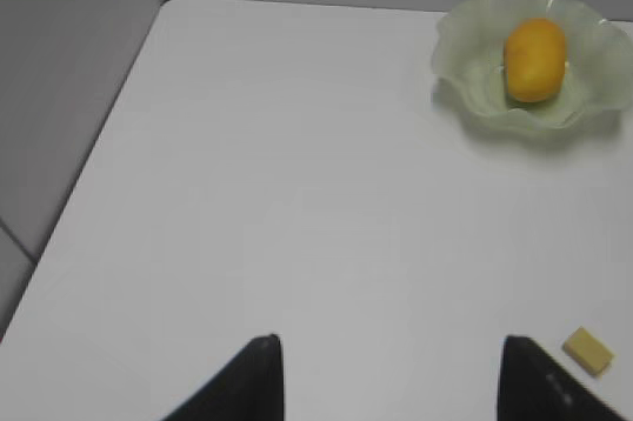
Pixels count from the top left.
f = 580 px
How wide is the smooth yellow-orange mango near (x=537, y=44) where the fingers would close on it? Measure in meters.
Close to 0.06 meters.
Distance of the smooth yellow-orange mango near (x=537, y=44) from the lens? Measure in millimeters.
597 millimeters, roughly.
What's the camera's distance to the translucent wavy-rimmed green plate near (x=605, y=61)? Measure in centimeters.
About 62 centimeters.
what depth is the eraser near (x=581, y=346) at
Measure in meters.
Around 0.44 meters.
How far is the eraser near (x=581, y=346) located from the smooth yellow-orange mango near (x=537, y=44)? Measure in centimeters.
Around 32 centimeters, point to point.
